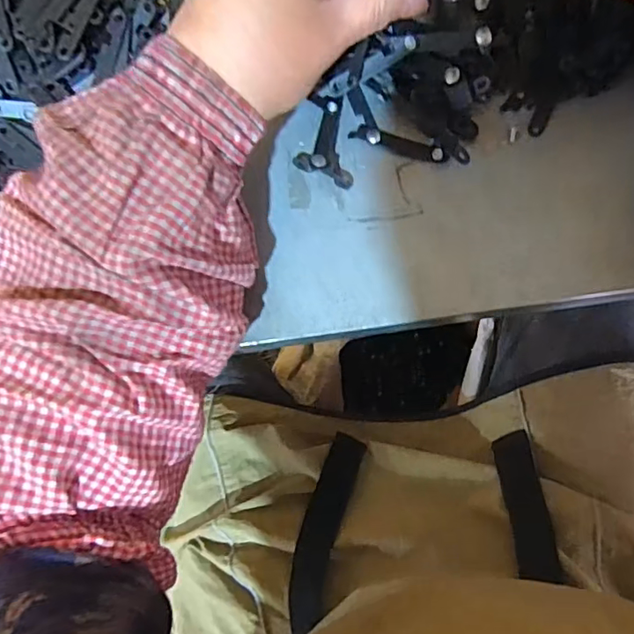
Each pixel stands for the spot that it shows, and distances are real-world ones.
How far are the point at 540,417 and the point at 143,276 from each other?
345mm

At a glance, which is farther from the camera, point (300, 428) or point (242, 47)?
point (300, 428)

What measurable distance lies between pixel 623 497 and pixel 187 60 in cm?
41.0

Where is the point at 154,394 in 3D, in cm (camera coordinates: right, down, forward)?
(-7.3, 3.7, 26.3)

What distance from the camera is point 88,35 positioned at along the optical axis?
0.33 meters

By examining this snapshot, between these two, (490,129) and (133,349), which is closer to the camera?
(133,349)

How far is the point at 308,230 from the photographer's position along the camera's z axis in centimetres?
31.5

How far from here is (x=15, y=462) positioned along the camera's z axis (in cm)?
24.4

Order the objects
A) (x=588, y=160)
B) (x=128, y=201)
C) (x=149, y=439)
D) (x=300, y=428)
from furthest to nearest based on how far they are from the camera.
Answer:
(x=300, y=428) → (x=588, y=160) → (x=149, y=439) → (x=128, y=201)

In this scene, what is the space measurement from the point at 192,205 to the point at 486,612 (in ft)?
0.73

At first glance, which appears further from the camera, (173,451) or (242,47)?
(173,451)

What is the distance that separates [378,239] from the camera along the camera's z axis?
30.8cm

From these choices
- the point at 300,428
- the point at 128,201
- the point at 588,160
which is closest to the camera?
the point at 128,201

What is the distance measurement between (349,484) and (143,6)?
1.217 ft

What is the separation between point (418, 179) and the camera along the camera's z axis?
1.009 feet

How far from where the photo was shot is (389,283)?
0.30 metres

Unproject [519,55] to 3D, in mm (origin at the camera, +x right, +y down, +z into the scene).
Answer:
(112, -141, 302)

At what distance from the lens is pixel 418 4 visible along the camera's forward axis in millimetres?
274

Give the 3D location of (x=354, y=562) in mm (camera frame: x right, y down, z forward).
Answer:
(29, 187, 399)

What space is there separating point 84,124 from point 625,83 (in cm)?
27.0

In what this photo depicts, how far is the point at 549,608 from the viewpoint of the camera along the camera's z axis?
225 mm

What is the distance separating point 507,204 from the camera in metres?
0.30

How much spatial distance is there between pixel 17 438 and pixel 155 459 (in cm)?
5.6
